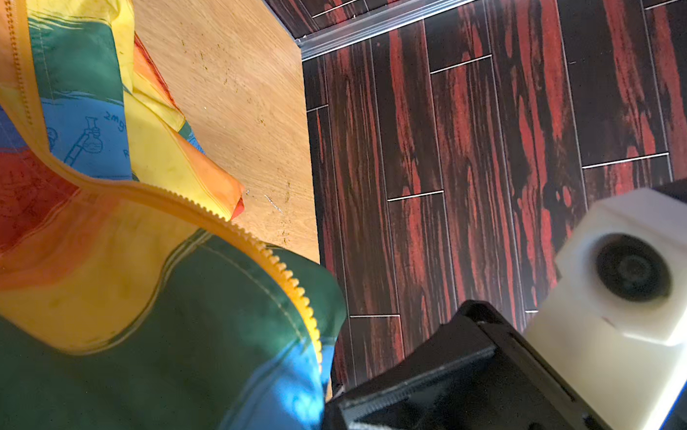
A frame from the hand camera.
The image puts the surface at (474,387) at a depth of 0.147m.
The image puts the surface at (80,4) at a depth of 0.242m.
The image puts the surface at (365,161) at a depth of 0.734m.
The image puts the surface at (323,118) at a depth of 0.772m.
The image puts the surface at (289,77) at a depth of 0.662m.
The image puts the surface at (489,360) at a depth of 0.141m.
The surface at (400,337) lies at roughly 0.682m from the camera.
